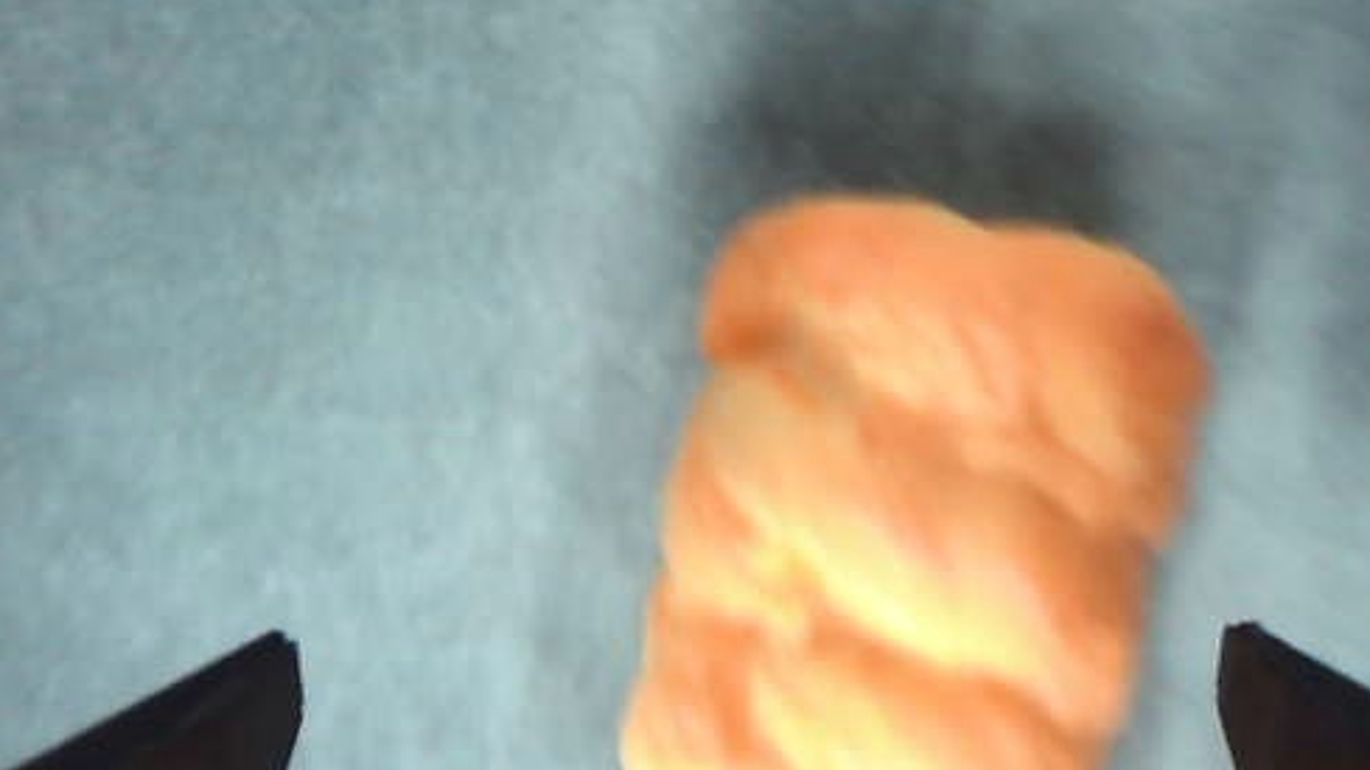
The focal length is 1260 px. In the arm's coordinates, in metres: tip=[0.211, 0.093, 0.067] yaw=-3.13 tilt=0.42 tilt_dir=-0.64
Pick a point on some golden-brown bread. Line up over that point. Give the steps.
Golden-brown bread: pixel (920, 625)
Where the gripper would land: (789, 647)
Offset right in the picture ≈ 0.013 m
Offset up in the picture ≈ 0.003 m
Picture right, in the arm's axes = (cos(yaw), sin(yaw)) = (cos(-3.13), sin(-3.13)) = (-1.000, -0.012)
Picture up, in the arm's axes = (-sin(yaw), cos(yaw)) = (0.012, -1.000)
Move = offset right × picture right + offset up × picture up = 0.013 × (-1.000, -0.012) + 0.003 × (0.012, -1.000) = (-0.013, -0.003) m
New position = tip + move = (0.211, 0.093) + (-0.013, -0.003) = (0.198, 0.090) m
Distance to move = √((-0.013)² + (-0.003)²) = 0.013 m
Lined up already (within 0.02 m)? 0.013 < 0.02, so yes
